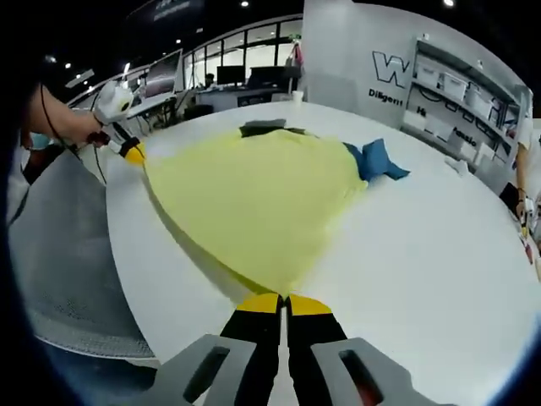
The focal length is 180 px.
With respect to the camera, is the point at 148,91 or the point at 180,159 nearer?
the point at 180,159

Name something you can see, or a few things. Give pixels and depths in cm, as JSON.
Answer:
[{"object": "blue cloth", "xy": [378, 160], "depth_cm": 30.0}]

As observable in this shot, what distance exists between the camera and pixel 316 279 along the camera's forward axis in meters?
0.161

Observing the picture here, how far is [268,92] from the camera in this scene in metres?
2.120

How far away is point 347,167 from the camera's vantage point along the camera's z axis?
1.026 feet

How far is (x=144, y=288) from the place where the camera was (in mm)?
136

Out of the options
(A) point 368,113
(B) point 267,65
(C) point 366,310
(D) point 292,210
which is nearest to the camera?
(C) point 366,310

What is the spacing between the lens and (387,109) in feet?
6.028

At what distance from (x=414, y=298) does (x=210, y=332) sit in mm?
206

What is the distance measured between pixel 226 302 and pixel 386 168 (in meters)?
0.363

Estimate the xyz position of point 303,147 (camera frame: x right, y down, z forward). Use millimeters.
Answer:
(51, -141, 372)

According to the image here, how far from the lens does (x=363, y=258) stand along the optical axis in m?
0.180

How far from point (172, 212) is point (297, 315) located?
0.213 m

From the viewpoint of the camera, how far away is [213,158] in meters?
0.325

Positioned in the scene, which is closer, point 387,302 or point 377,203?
point 387,302

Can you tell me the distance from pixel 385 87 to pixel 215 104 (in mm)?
2397

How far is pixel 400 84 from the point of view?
4.940 feet

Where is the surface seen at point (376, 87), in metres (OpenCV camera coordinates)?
(1.337, -1.718, 1.755)
